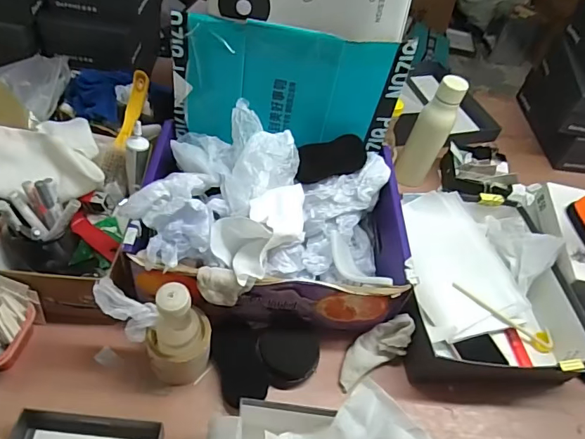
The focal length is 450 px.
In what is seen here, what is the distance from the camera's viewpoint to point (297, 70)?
0.68m

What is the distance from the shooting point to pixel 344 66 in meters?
0.67

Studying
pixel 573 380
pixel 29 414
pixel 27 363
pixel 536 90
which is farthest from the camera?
pixel 536 90

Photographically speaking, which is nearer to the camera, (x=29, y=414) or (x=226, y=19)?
(x=29, y=414)

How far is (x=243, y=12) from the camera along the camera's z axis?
2.072 feet

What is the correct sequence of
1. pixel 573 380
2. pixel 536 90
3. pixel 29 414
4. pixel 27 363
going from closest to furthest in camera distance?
pixel 29 414
pixel 27 363
pixel 573 380
pixel 536 90

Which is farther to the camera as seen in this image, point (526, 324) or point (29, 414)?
point (526, 324)

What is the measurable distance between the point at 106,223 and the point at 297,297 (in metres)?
0.35

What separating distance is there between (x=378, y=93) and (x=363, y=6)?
137mm

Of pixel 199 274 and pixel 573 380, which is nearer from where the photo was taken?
pixel 199 274

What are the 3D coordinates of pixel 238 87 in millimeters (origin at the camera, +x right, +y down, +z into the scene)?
(-86, -210, 715)

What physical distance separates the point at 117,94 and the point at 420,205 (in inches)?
23.46

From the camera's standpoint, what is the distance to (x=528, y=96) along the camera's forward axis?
1192 mm

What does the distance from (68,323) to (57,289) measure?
0.206 ft

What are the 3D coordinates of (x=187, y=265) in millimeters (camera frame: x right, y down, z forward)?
(-146, 64, 618)

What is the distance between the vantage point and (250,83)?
0.71m

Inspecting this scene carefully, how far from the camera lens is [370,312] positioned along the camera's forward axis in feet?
2.23

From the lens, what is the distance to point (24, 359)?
24.94 inches

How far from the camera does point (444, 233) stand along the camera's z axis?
80.4 cm

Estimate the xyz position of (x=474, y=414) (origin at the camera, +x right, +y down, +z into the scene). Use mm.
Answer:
(263, 283, 678)

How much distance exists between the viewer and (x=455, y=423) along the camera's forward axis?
66.5 centimetres

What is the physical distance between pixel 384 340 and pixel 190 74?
510mm

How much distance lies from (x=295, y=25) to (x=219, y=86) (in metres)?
0.16
